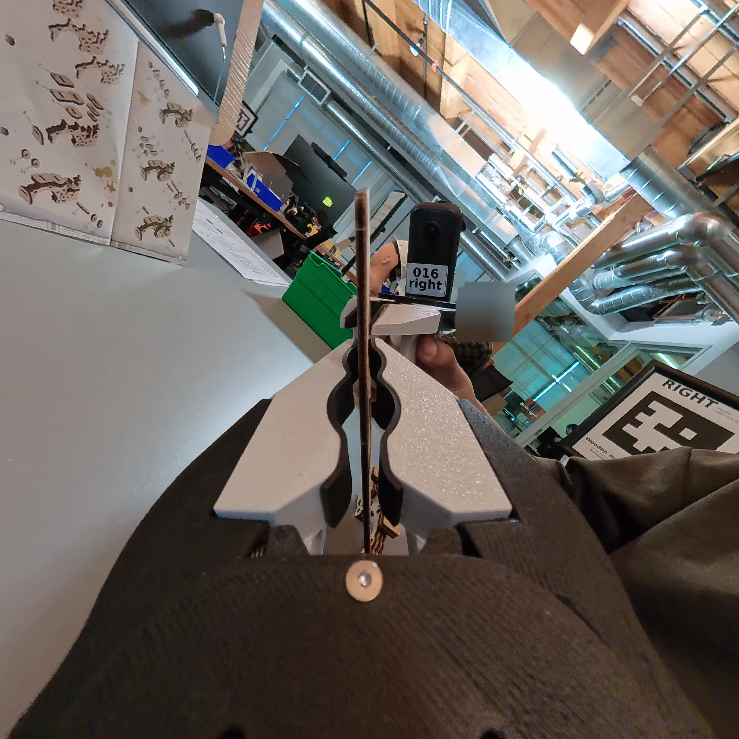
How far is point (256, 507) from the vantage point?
0.213 ft

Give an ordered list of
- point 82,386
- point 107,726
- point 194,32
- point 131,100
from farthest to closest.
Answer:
1. point 194,32
2. point 131,100
3. point 82,386
4. point 107,726

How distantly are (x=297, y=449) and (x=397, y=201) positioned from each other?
144.5cm

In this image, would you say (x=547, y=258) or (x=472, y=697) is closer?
(x=472, y=697)

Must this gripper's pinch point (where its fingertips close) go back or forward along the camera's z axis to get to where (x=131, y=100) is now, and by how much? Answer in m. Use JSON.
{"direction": "forward", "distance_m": 0.103}

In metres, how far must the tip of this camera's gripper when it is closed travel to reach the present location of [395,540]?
0.193

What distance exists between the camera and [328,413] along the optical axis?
3.52 inches

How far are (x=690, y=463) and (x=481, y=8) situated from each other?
3.149m

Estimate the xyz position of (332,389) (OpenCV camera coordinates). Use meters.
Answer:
(-0.012, 0.006, 0.098)

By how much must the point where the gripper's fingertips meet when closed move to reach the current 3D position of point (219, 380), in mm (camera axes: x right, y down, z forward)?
(-120, 23, 96)

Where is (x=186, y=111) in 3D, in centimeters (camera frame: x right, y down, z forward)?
(-17.9, -25.3, 30.4)

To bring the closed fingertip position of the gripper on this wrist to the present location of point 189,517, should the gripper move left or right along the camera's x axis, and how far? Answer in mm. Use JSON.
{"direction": "left", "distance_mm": 37}

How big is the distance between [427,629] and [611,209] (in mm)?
4267

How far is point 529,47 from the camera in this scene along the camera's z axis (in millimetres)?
2100

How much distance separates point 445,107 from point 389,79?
32.95 inches

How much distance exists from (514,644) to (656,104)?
395.9cm

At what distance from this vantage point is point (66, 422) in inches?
5.51

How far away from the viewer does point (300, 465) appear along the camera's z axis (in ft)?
0.243

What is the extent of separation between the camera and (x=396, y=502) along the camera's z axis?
0.072 metres

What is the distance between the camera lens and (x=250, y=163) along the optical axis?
2395 mm

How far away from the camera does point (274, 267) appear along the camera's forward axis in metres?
0.735

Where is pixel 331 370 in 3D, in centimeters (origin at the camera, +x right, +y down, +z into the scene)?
(-1.3, 0.0, 10.8)

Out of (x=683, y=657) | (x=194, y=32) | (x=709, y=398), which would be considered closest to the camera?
(x=683, y=657)

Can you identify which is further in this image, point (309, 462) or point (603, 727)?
point (309, 462)

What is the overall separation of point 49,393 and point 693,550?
458 mm

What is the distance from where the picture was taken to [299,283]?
0.564 metres

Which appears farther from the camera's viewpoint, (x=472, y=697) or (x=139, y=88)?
(x=139, y=88)
